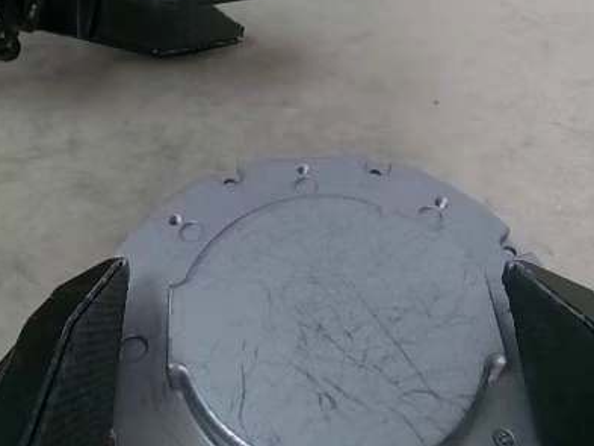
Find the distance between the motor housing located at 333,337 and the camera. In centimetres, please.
9.7 cm
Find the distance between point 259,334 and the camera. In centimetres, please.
9.7 cm
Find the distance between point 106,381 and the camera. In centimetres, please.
8.8 cm
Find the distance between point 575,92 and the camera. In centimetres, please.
18.8 cm
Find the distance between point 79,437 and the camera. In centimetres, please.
7.5 cm
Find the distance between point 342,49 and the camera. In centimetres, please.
19.7 cm
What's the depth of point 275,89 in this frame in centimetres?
18.2 cm
